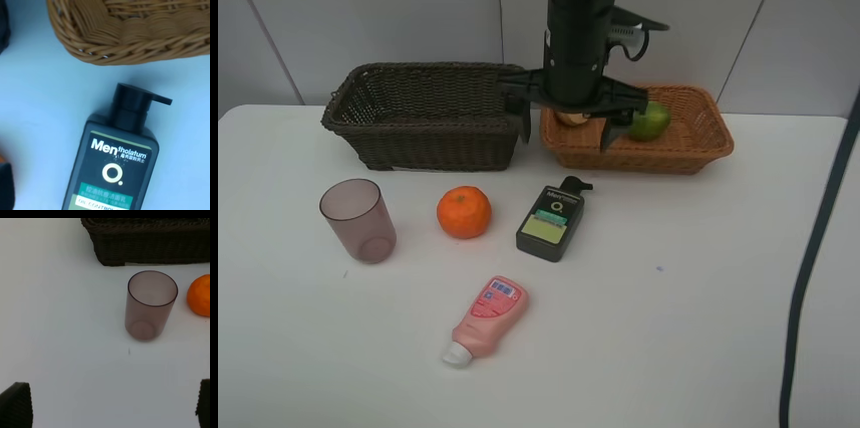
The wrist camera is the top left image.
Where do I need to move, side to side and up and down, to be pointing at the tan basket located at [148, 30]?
0.032 metres to the right, 0.049 metres up
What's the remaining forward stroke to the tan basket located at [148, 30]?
~0.101 metres
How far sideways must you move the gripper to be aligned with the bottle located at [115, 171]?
0.008 metres to the right
